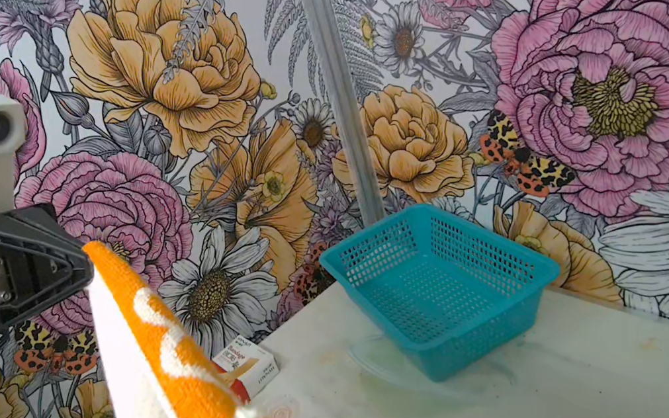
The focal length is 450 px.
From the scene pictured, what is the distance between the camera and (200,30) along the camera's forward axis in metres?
0.78

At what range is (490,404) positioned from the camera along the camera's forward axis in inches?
26.69

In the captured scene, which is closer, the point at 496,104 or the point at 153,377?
the point at 153,377

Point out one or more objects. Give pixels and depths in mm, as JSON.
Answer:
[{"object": "small red-and-white box", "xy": [249, 361], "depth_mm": 803}]

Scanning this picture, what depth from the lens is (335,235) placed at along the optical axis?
1.08 m

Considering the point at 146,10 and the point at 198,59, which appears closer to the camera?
the point at 146,10

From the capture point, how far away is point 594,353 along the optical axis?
0.71m

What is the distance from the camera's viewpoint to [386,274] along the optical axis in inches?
38.79

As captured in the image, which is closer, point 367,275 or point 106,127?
point 106,127

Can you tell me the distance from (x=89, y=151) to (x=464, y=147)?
26.29 inches

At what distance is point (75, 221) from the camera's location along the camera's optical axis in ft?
2.24

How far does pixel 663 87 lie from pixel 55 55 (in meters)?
0.83

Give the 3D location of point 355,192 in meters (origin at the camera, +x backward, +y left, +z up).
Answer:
(-1.104, -0.037, 0.034)

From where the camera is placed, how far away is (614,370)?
68.5cm

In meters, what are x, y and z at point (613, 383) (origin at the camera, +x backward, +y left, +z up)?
(-0.669, -0.357, -0.218)

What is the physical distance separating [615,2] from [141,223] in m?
0.74

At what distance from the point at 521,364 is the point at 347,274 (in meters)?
0.34

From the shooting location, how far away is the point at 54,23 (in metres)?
0.62
